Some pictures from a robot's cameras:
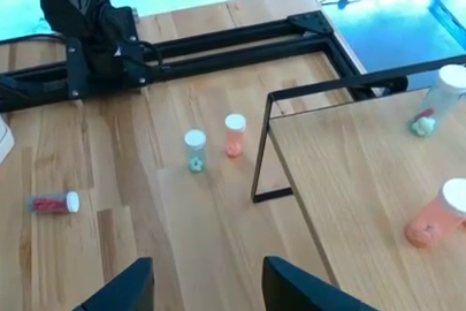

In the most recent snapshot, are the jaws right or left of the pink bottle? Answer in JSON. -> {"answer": "left"}
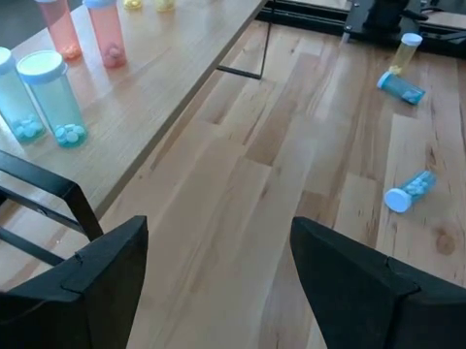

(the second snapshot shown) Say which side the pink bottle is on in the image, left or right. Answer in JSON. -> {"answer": "left"}
